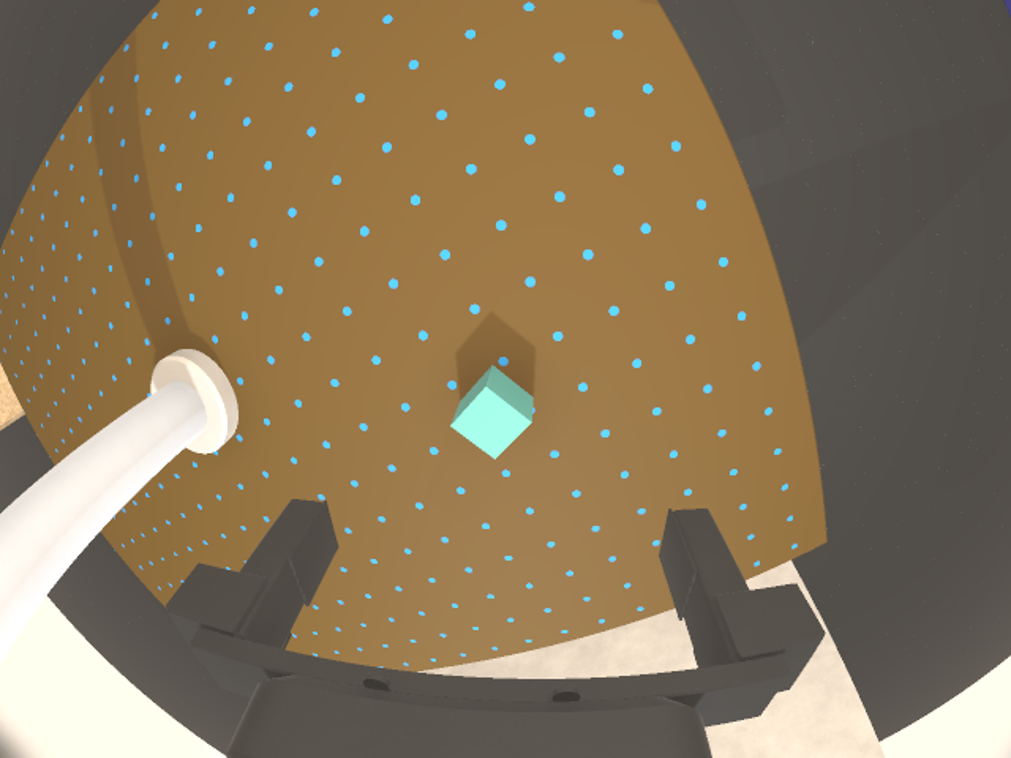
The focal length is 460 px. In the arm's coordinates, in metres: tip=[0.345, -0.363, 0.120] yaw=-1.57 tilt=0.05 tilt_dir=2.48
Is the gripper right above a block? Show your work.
Block: at (493, 412)
Spot straight below the gripper: (523, 340)
Error right in the image ≈ -0.016 m
Error up in the image ≈ -0.035 m
Image right, in the arm's axes = (cos(yaw), sin(yaw)) = (cos(-1.57), sin(-1.57)) = (0.001, -1.000)
Image up, in the arm's axes = (-sin(yaw), cos(yaw)) = (1.000, 0.001)
Move = error right × image right + error up × image up = -0.016 × (0.001, -1.000) + (-0.035) × (1.000, 0.001) = (-0.035, 0.016) m
Target = tip + move = (0.345, -0.363) + (-0.035, 0.016) = (0.310, -0.347) m
Length of the move = √((-0.035)² + 0.016²) = 0.038 m
Lined up (within 0.02 m)? 0.038 ≥ 0.02, so no
